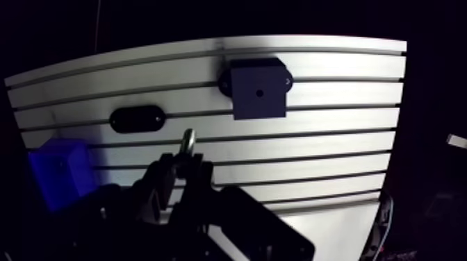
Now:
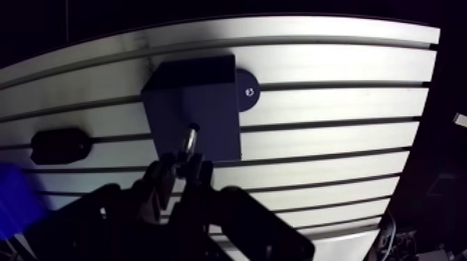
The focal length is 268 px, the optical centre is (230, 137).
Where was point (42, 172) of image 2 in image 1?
[108, 147]
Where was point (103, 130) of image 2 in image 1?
[178, 108]
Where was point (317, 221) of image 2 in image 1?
[330, 192]
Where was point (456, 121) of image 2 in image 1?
[450, 142]
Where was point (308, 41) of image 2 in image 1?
[322, 51]
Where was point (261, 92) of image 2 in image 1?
[293, 83]
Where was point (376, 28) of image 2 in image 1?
[364, 42]
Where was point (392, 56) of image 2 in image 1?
[375, 60]
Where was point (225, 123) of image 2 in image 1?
[278, 92]
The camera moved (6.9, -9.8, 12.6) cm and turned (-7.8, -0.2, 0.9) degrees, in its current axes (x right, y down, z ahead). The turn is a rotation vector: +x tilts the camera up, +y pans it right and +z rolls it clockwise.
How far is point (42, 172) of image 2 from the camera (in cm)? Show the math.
In image 1: (108, 147)
Lens distortion: too large to triangulate
Estimated depth ~ 34.8 cm
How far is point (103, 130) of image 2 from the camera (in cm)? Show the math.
In image 1: (178, 108)
Lens distortion: too large to triangulate
Estimated depth ~ 30.1 cm
